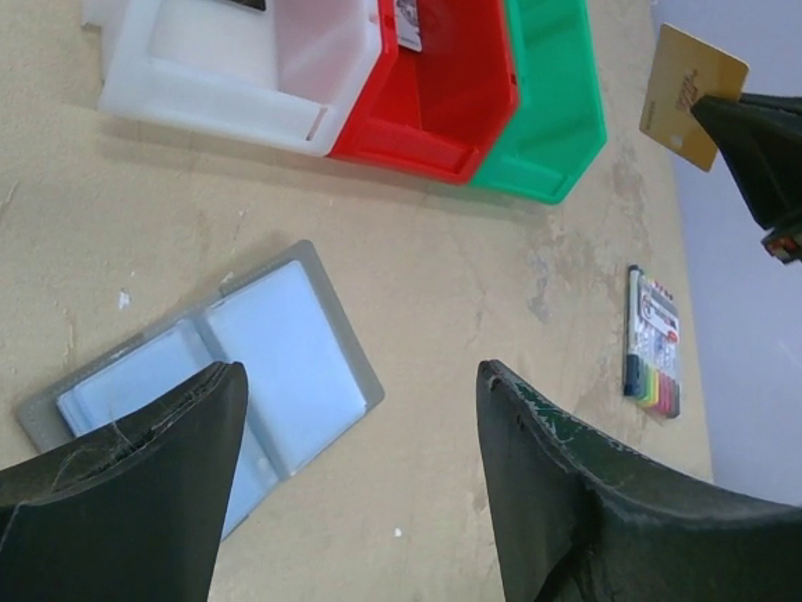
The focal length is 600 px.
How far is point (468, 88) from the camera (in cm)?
40.2
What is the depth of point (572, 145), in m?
0.475
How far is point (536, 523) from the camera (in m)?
0.091
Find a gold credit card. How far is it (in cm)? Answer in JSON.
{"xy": [695, 96], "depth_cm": 33.2}
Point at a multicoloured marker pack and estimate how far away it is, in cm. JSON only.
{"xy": [655, 364], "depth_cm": 61.8}
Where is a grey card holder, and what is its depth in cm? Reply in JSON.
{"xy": [280, 353], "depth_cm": 30.5}
